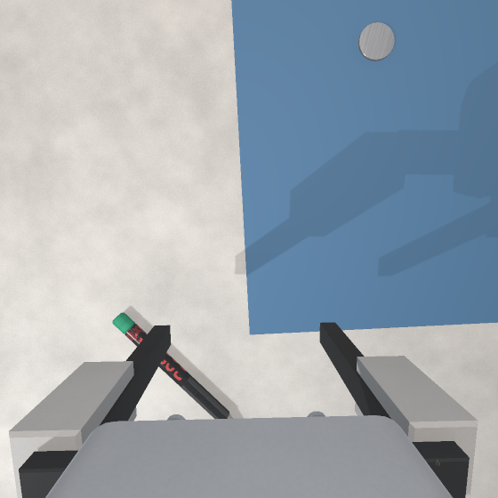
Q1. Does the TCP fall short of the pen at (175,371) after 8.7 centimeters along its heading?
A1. No

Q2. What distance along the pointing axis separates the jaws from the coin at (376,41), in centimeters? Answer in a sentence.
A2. Ignoring sideways offset, the coin at (376,41) is ahead of the fingertips along the gripper's axis by 5.3 centimeters.

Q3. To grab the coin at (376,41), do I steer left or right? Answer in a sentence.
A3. Relative to my fingers, the coin at (376,41) is on my right.

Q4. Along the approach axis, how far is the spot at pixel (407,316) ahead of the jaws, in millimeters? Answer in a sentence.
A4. Depth-wise, along the approach, the spot at pixel (407,316) lies in front of the fingers by 46 millimeters.

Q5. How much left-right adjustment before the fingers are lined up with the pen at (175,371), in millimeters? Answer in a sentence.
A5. For the fingers to line up with the pen at (175,371), the hand should shift 52 millimeters left.

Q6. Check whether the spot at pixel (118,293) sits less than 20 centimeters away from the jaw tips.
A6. Yes

